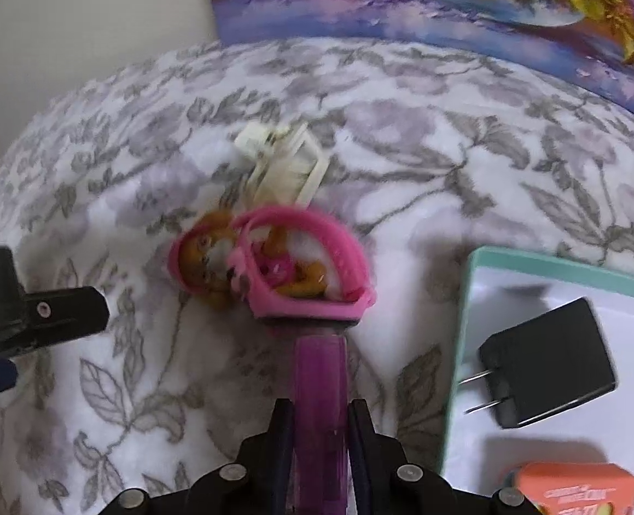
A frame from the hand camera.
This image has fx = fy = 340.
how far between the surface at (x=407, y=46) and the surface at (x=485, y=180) 198 millimetres
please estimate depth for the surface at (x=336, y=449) 99 millimetres
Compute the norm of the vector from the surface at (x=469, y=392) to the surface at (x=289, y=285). 91 millimetres
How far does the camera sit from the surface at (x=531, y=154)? 190 millimetres
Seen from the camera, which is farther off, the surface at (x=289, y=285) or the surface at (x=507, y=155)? The surface at (x=507, y=155)
